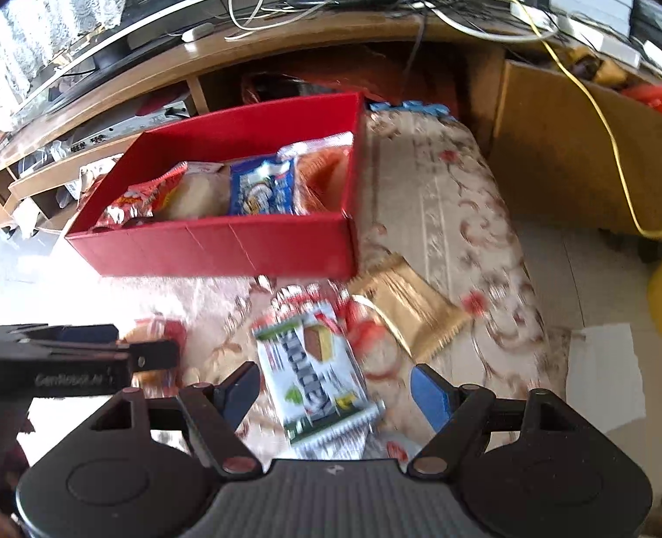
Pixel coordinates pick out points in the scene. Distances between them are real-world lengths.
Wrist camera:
(1) Distance, the spot at pixel column 271, row 102 to the spot at pixel column 158, row 114?
Solution: 234 mm
(2) What depth does the camera see the spot at pixel column 226, row 131 at?
Solution: 346 mm
(3) What's the as-the-crow-flies distance from the spot at pixel column 288, row 380 to the spot at pixel column 444, row 392?
Solution: 123 mm
